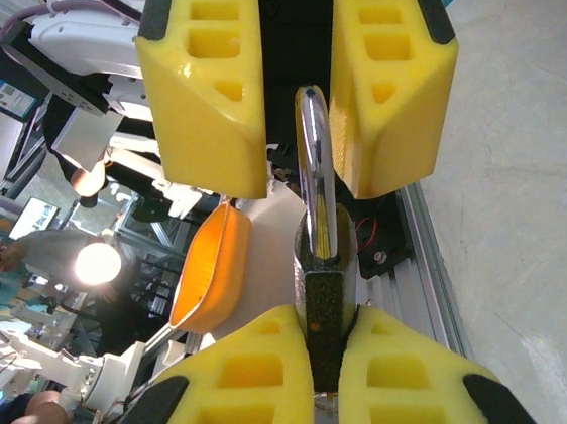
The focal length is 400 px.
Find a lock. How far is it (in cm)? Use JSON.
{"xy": [326, 260], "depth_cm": 7.3}
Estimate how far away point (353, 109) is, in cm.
7.9
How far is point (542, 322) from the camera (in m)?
0.268
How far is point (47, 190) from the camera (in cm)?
327.6
